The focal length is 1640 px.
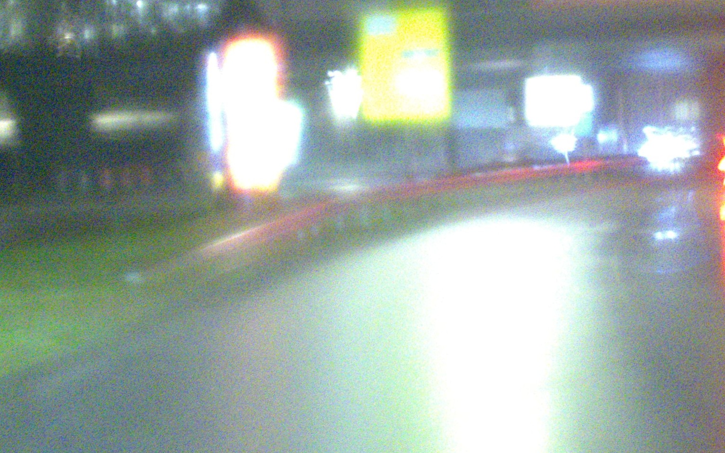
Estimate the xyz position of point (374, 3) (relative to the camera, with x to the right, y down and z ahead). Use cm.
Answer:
(36, -627, 4620)

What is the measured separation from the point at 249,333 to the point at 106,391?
11.0ft

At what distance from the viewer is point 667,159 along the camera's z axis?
5873cm

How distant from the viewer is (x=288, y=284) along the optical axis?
19.0m

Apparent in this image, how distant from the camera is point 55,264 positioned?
68.4 ft

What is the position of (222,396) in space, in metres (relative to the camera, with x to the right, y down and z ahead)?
(-0.88, 1.07, 10.40)

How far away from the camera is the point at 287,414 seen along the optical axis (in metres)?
9.77

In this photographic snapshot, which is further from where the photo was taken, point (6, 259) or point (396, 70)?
point (396, 70)

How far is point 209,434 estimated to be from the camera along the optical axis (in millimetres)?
9016

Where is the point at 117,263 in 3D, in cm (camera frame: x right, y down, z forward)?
(-317, 47, 2130)

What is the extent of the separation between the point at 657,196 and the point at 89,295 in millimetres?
44466

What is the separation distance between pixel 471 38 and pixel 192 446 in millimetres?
37589

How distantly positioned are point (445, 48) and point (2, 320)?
108ft

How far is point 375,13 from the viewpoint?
152 feet

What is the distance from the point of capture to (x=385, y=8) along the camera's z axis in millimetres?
46156

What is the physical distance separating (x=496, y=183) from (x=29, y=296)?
30.3 metres

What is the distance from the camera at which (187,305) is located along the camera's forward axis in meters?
15.8

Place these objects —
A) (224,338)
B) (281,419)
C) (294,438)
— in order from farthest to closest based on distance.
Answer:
(224,338)
(281,419)
(294,438)

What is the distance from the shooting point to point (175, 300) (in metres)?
15.9

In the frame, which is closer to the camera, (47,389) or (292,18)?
(47,389)

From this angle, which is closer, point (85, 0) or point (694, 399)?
point (694, 399)

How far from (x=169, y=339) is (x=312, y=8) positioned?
3352 cm

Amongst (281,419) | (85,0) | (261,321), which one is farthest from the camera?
(85,0)
